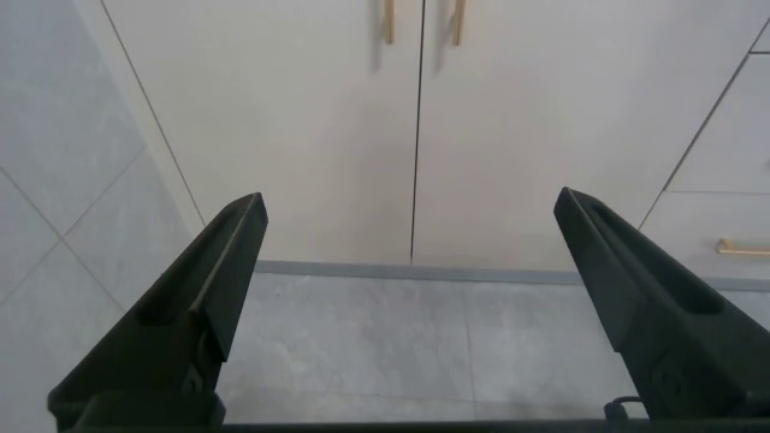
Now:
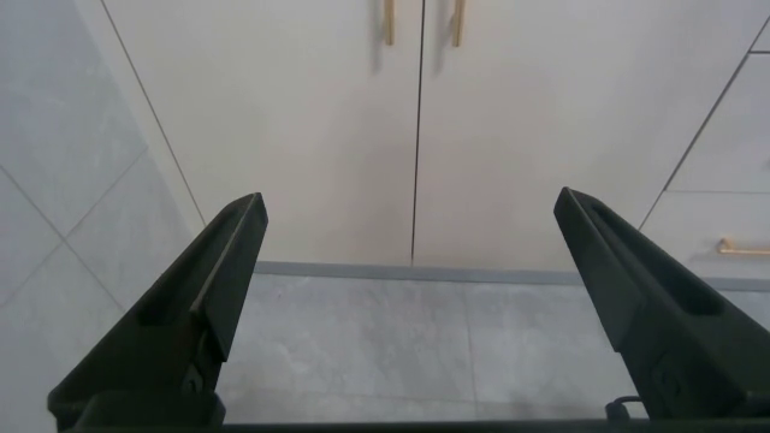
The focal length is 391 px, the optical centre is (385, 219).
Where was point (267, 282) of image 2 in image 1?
[267, 281]
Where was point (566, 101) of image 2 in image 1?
[566, 101]
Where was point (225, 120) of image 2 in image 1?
[224, 119]
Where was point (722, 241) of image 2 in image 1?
[721, 241]
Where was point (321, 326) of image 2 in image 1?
[320, 325]
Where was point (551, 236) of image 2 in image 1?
[551, 236]
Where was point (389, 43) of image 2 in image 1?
[389, 42]
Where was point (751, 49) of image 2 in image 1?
[751, 50]
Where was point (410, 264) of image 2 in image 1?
[410, 263]
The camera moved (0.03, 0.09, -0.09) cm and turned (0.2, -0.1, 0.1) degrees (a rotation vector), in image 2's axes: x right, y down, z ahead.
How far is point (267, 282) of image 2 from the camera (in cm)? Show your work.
Same point in image 1: (267, 281)
Lens distortion: small
Corrected for the turn = (267, 281) rotated by (-0.2, 0.1, -0.1) degrees = (268, 283)
Parallax in x = 268 - 267 = 1 px, too small to triangulate
Depth by eye ~ 96.1 cm
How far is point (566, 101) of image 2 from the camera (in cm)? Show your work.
Same point in image 1: (566, 101)
Lens distortion: small
Corrected for the turn = (566, 101) rotated by (-0.2, 0.1, -0.1) degrees = (566, 102)
Parallax in y = 102 - 101 = 1 px, too small to triangulate
Depth by eye ~ 56.0 cm
